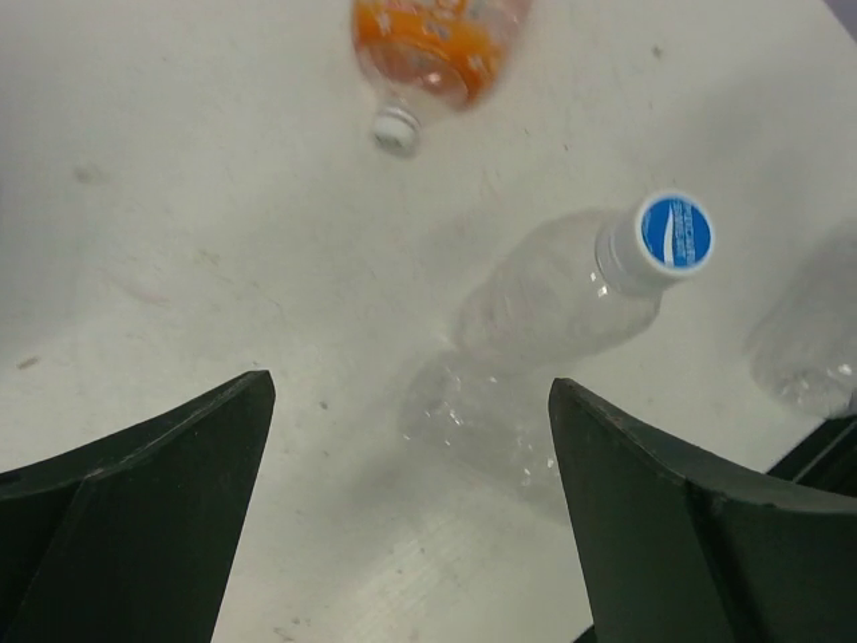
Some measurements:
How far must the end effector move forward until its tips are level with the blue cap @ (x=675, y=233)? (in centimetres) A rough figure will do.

Approx. 5 centimetres

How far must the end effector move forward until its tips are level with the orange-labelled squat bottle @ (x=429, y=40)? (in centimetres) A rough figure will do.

Approx. 28 centimetres

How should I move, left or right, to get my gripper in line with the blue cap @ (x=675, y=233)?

Right

